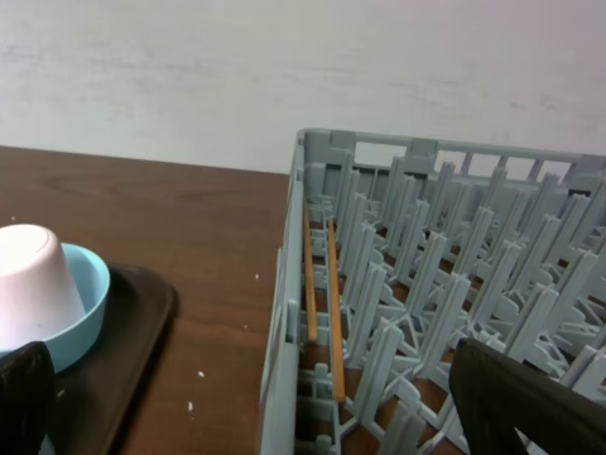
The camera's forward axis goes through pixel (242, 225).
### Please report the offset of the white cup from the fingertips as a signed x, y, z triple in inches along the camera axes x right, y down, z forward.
(-5.3, 0.2, 6.1)

